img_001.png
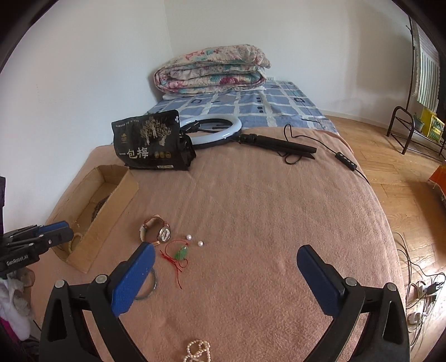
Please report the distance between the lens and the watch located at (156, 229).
Depth: 302 millimetres.

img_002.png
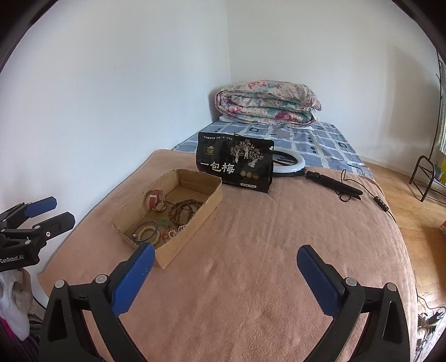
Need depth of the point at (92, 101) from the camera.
About 369 millimetres.

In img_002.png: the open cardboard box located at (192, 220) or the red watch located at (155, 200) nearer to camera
The open cardboard box is nearer the lens.

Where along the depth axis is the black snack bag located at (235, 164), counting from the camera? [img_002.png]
Estimated at 493 millimetres.

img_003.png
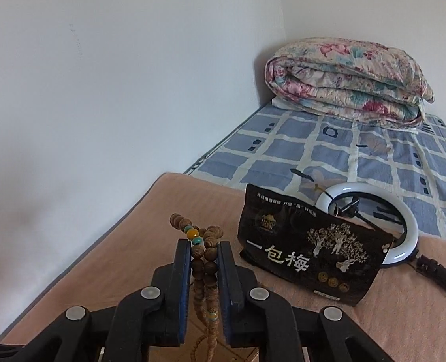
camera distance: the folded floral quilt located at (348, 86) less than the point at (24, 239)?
Nope

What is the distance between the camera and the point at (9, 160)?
It's roughly 284 millimetres from the lens.

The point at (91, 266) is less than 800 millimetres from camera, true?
Yep

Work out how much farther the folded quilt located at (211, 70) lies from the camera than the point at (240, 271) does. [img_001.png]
Estimated 627 millimetres.

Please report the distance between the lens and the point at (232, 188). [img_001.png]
The depth is 353 millimetres.

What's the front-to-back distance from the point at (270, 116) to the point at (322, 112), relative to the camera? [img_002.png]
219 millimetres more distance.

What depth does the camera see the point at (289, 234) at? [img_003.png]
Maybe 351 millimetres.

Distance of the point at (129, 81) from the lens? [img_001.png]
About 728 millimetres.

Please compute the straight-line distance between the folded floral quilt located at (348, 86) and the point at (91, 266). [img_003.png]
1049 millimetres

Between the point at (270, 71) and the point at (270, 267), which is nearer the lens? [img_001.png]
The point at (270, 267) is the nearer one.

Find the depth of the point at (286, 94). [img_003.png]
Maybe 969 millimetres.

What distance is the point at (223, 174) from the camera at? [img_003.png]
I'd estimate 674 millimetres.

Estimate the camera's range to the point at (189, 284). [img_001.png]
That's 227 millimetres.

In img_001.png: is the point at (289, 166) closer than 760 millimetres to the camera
Yep

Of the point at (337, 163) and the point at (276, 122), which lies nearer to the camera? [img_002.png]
Should be the point at (337, 163).

